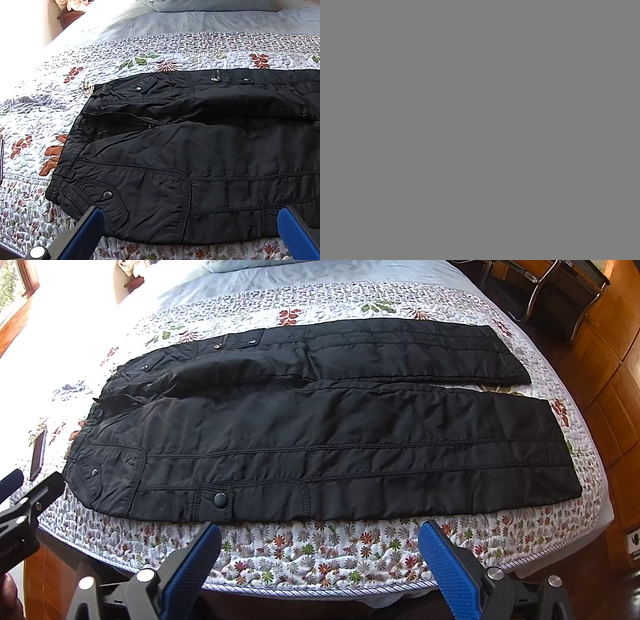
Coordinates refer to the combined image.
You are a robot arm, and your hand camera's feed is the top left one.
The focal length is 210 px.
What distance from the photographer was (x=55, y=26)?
1.605m

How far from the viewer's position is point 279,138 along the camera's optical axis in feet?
1.044

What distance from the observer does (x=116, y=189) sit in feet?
1.010

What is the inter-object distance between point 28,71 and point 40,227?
2.321 feet

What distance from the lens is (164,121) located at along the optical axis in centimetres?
39.5

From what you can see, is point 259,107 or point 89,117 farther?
point 89,117

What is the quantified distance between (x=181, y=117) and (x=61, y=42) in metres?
0.860

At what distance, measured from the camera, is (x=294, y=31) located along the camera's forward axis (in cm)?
64.1

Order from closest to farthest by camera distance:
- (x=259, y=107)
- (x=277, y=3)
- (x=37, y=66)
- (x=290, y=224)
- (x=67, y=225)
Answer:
(x=290, y=224), (x=67, y=225), (x=259, y=107), (x=37, y=66), (x=277, y=3)

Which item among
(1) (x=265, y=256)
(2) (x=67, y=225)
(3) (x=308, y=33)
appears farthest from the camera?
(3) (x=308, y=33)

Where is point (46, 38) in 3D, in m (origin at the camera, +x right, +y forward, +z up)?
(-1.015, 1.523, 0.809)

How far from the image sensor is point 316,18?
0.710m

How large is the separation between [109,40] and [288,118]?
719 millimetres

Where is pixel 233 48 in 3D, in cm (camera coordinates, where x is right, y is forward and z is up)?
(22.3, 60.6, 26.3)

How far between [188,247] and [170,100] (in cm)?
27.9

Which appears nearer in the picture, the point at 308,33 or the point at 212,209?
the point at 212,209

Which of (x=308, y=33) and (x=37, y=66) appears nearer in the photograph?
(x=308, y=33)

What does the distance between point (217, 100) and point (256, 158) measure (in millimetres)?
125

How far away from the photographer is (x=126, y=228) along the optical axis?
0.261 metres

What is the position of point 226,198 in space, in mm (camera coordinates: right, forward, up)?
(91, 269, -95)

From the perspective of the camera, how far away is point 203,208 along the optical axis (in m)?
0.265

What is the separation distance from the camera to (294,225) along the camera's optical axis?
8.3 cm

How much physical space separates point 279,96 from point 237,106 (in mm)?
86
